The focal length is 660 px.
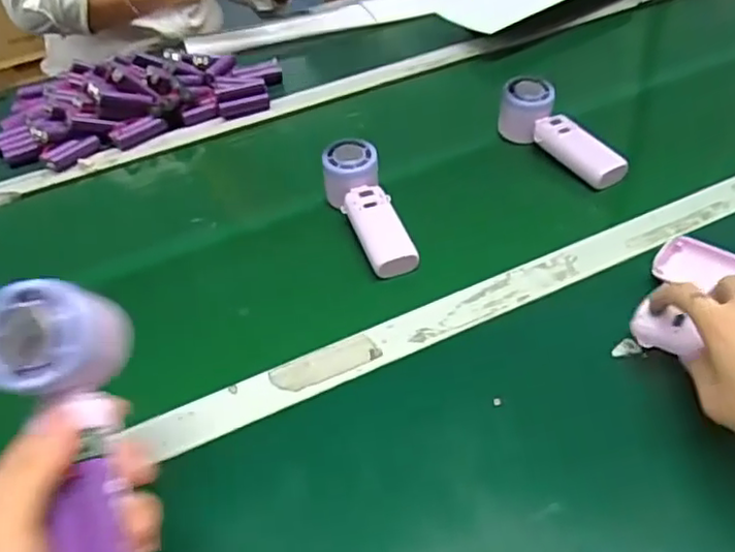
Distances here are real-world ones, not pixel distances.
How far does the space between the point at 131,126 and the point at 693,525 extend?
720mm

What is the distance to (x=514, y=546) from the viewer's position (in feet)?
1.326

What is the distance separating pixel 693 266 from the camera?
54.2cm

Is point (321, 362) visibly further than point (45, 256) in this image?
No

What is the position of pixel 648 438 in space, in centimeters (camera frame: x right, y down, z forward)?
(18.9, 10.9, 44.6)

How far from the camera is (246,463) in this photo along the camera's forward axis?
1.516 ft

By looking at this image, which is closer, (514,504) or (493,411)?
(514,504)

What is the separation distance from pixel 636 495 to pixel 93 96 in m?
0.735

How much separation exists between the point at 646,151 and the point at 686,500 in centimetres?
85.4

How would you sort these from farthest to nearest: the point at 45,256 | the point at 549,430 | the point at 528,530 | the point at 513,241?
the point at 45,256 → the point at 513,241 → the point at 549,430 → the point at 528,530

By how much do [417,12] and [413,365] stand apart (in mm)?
672

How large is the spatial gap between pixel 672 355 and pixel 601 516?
0.136m

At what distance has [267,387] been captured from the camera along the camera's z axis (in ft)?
1.687

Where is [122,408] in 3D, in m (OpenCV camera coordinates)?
(-0.129, 0.070, 0.349)

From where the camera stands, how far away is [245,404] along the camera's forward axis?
502mm

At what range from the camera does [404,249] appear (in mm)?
597

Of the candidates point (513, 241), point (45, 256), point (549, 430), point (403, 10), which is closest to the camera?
point (549, 430)

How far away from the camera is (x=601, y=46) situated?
103.2cm

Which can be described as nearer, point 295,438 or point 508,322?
point 295,438

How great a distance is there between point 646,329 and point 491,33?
0.537 metres

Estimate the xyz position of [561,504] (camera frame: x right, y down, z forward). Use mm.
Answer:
(123, 146, 423)

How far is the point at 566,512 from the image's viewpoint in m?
0.419

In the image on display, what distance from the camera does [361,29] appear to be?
1.016 meters
